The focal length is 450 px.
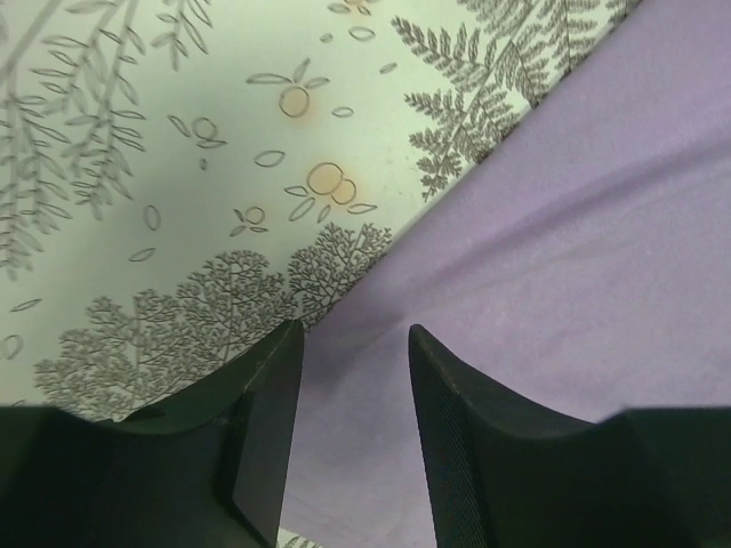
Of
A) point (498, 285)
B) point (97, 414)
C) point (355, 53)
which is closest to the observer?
point (355, 53)

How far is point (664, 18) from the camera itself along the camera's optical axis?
0.146 meters

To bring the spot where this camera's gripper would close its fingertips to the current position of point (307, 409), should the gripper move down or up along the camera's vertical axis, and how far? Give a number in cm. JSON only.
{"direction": "down", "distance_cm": 3.2}

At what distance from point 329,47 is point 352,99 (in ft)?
0.050

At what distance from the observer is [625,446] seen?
0.110ft

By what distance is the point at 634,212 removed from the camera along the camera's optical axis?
17.6cm

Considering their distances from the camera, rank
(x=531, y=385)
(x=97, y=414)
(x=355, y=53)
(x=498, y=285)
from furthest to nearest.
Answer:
1. (x=531, y=385)
2. (x=498, y=285)
3. (x=97, y=414)
4. (x=355, y=53)

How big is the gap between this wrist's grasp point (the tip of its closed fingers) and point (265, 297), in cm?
3.1

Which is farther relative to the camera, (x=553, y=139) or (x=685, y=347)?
(x=685, y=347)

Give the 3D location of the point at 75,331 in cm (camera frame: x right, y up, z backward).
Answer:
(-8.7, -1.7, -13.7)

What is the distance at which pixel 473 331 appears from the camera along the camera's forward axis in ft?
0.585

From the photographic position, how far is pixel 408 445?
0.195 m

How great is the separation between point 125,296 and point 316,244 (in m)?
0.061

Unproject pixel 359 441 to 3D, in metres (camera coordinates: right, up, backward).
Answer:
(0.001, -0.068, -0.186)

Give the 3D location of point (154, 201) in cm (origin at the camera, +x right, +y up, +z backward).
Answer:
(-5.8, 2.2, -12.9)

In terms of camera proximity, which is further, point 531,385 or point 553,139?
point 531,385

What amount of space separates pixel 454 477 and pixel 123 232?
11.0 centimetres

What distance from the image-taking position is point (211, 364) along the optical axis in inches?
6.07

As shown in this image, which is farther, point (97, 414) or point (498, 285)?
point (498, 285)

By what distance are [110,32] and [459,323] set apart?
5.67 inches

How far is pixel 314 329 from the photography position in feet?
0.522

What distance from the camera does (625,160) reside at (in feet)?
0.540

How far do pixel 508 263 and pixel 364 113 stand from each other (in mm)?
79

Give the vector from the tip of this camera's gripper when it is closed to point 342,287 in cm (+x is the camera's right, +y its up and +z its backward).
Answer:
(-0.4, 1.5, -0.6)

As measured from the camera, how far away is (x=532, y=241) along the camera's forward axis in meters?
0.168

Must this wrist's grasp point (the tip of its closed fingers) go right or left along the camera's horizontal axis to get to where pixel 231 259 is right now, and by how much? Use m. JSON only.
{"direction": "left", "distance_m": 0.038}

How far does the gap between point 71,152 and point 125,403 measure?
0.083 m
